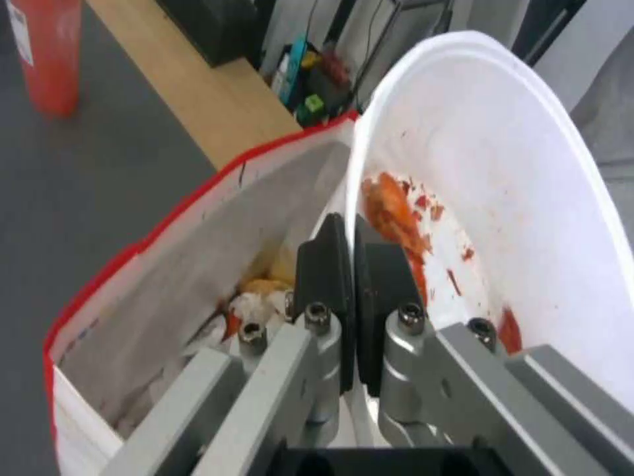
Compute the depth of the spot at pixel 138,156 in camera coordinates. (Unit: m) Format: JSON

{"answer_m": 0.523}

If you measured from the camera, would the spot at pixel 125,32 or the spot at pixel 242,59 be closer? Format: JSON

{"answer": "spot at pixel 125,32"}

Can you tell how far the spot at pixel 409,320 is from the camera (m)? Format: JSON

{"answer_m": 0.085}

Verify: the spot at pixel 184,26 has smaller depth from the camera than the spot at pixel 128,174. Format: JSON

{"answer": false}

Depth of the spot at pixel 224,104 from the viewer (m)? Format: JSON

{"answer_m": 0.684}

